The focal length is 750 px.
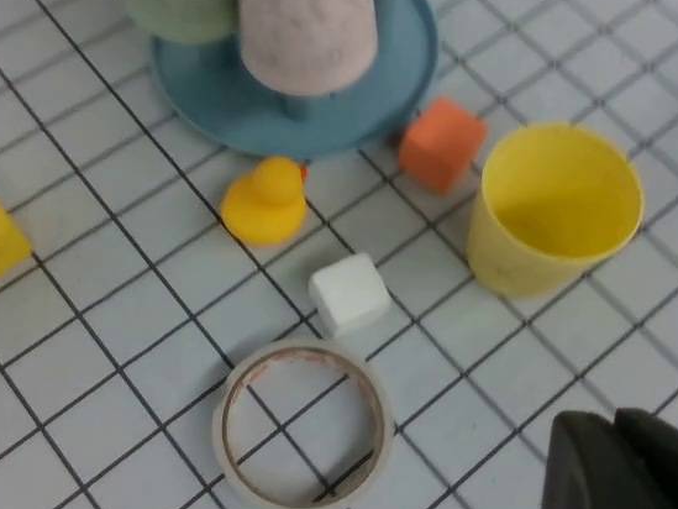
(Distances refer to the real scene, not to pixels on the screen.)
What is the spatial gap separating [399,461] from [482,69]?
285mm

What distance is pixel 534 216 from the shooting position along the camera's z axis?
1.520 ft

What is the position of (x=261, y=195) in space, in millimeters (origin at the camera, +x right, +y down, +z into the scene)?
(-45, -34, 430)

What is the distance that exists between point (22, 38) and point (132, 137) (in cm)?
11.8

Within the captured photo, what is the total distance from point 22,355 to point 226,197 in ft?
0.480

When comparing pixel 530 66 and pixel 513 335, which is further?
pixel 530 66

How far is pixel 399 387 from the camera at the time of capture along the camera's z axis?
0.418m

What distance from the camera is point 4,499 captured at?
0.379 m

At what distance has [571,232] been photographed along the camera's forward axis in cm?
44.8

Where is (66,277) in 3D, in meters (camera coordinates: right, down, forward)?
(-0.160, 0.013, 0.440)

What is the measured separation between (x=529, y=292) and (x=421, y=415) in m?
0.096

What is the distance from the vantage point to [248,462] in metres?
0.394

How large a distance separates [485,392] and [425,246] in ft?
0.317

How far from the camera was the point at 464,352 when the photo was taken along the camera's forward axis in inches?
16.93

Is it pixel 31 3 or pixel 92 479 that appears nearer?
pixel 92 479

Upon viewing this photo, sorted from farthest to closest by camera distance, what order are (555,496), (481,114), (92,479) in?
(481,114) → (92,479) → (555,496)

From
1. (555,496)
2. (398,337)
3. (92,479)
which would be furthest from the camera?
(398,337)

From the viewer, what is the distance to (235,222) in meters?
0.441

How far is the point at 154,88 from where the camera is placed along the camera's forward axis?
1.674 feet

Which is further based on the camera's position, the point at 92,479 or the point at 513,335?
the point at 513,335

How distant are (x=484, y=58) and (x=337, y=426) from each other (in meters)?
0.289

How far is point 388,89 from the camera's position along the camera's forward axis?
519mm

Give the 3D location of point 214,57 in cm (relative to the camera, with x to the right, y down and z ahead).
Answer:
(-8.4, -13.2, 50.9)
